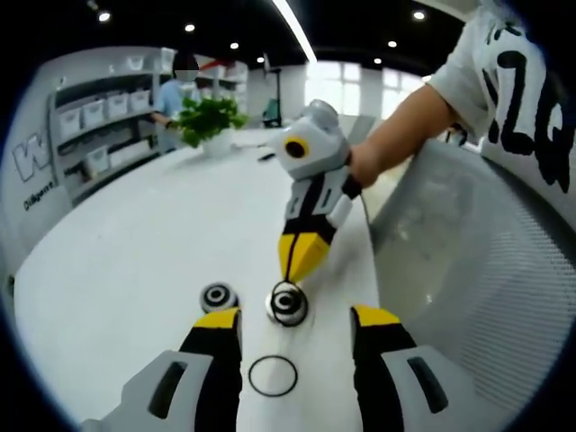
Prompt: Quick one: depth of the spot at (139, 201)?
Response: Close to 44.0 centimetres.

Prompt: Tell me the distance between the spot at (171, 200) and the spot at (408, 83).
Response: About 540.9 centimetres, straight-line.

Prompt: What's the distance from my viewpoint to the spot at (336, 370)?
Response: Its depth is about 13.1 centimetres.

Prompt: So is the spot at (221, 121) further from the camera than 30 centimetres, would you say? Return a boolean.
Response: True

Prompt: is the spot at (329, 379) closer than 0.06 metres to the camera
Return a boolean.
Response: False

